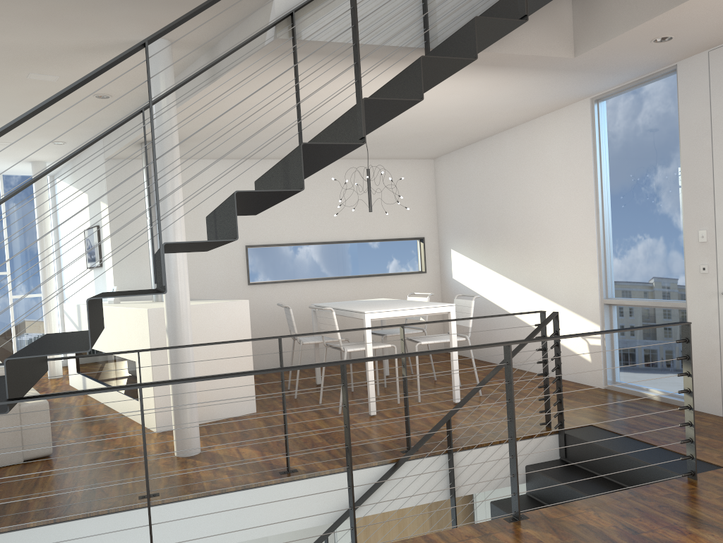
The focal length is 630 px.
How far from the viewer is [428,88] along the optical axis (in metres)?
2.82

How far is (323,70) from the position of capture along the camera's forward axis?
3664 millimetres

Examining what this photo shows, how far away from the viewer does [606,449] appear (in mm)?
3350

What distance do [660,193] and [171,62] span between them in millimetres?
3234

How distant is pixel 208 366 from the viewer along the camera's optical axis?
4464 mm

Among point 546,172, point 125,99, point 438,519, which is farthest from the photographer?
point 546,172

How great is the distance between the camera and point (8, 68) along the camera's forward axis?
391 centimetres

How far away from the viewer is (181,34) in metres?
3.52

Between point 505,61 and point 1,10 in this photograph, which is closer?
point 1,10

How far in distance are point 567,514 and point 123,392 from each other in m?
3.54

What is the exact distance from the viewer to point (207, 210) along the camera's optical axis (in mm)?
6274

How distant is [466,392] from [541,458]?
1.30 metres

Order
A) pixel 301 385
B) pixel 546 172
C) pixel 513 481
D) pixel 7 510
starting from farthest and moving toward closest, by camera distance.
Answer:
1. pixel 301 385
2. pixel 546 172
3. pixel 7 510
4. pixel 513 481

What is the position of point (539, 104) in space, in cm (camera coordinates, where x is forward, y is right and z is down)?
(481, 136, -141)

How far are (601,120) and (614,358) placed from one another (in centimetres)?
179

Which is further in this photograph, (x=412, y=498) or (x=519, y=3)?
(x=412, y=498)

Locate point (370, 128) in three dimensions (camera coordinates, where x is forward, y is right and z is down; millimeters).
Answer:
(2810, 40, -715)

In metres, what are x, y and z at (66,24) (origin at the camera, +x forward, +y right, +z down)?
(3.29, -1.55, -1.38)

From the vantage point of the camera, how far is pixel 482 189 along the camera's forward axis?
6.19 meters

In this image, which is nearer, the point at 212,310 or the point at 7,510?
the point at 7,510

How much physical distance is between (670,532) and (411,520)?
2311 millimetres

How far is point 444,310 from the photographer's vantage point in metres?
4.51

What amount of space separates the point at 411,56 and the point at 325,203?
129 inches
